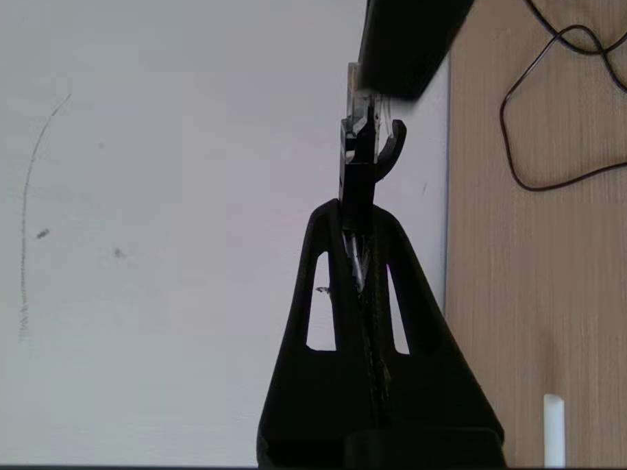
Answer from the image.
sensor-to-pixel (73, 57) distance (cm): 30.9
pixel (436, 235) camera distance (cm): 51.2
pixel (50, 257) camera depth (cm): 29.4
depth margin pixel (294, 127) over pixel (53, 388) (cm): 11.8
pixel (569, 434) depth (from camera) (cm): 37.1
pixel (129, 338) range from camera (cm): 31.8
